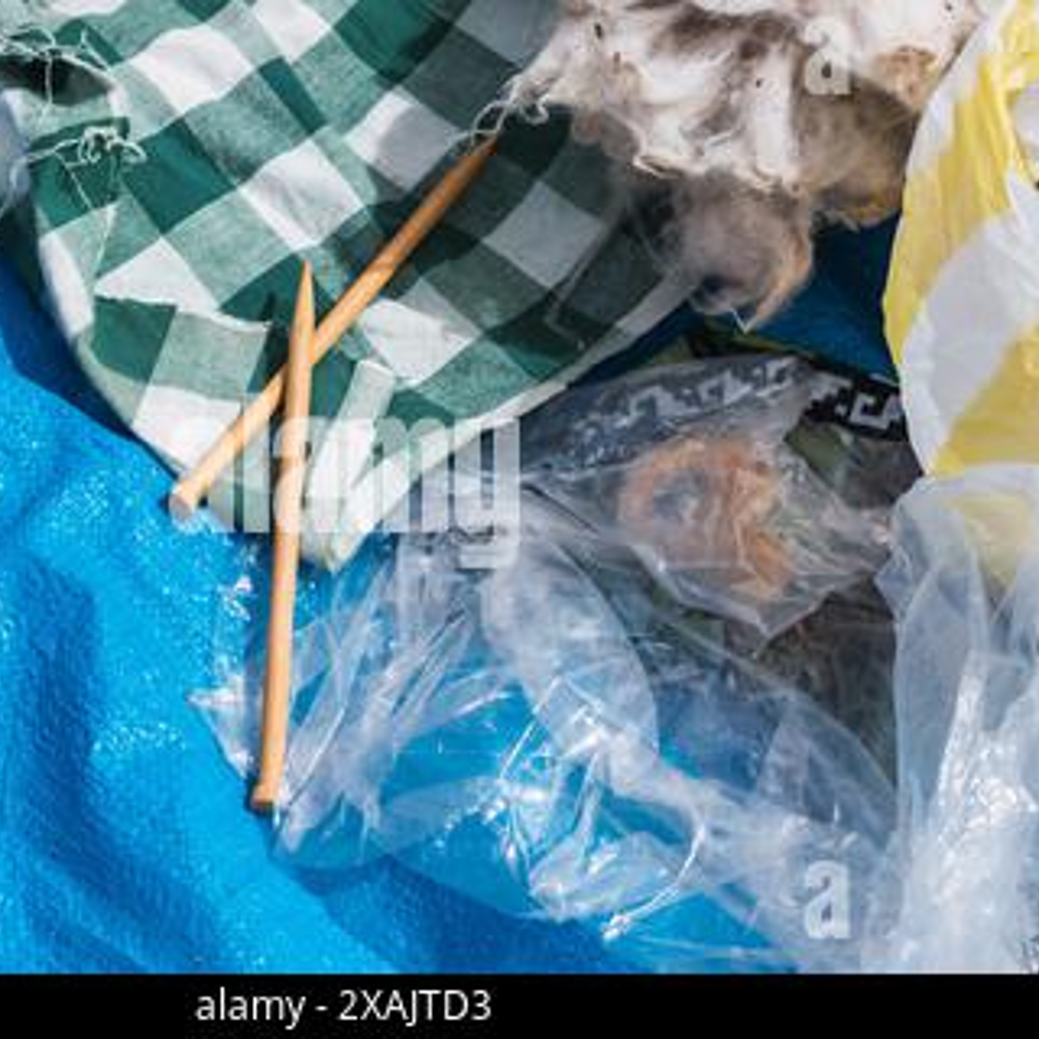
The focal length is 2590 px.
**Question:** Estimate the camera's range to pixel 901,92. I need it in m. No need to be exact.
**Answer:** 1.2 m

**Question:** Tell me the distance from the viewpoint to the wooden stick at 284,550. I need it in m. No need to be exact.
**Answer:** 1.2 m

**Question:** How far is pixel 608,680 from where the picture was taken, in m? No need to be exact.
**Answer:** 1.2 m

**Question:** Pixel 212,375 is less than 0.6 m from camera, true?
**Answer:** no

